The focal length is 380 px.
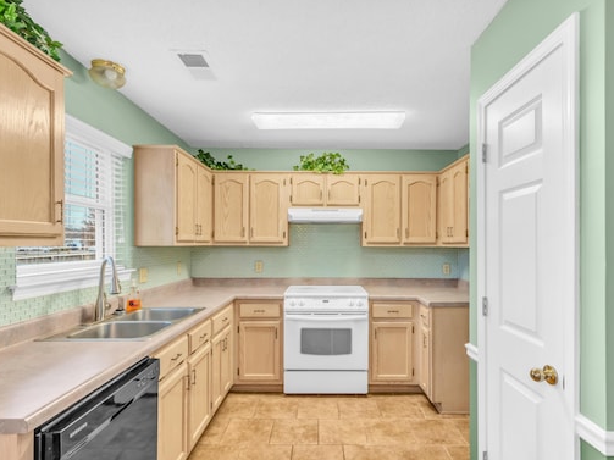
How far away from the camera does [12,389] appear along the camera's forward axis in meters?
1.23

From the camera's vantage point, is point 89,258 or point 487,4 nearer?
point 487,4

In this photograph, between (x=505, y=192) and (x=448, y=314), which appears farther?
(x=448, y=314)

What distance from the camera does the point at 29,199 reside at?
1416mm

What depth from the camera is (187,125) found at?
345 cm

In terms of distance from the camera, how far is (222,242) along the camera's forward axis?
385 cm

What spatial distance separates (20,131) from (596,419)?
2055mm

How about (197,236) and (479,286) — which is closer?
(479,286)

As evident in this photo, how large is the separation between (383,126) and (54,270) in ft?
8.46

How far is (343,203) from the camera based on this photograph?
3.84 metres

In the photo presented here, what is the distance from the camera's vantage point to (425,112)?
119 inches

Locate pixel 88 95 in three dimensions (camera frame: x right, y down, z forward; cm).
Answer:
(-131, -81, 235)

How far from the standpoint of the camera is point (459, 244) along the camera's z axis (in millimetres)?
3379

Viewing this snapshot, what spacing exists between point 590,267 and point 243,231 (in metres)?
3.14

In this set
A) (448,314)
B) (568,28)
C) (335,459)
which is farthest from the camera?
(448,314)

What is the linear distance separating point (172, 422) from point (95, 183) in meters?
1.60

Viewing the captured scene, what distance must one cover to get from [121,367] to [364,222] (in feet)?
9.00

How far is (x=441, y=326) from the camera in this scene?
3.07 metres

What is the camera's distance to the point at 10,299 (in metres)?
1.77

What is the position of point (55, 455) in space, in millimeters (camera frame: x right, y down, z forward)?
(-715, 644, 1103)

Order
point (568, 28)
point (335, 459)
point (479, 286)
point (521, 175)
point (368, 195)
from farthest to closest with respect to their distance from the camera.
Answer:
point (368, 195), point (335, 459), point (479, 286), point (521, 175), point (568, 28)

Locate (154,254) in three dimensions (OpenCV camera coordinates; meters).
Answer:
(-1.28, 0.21, 3.25)

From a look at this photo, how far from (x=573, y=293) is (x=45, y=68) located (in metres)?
2.01
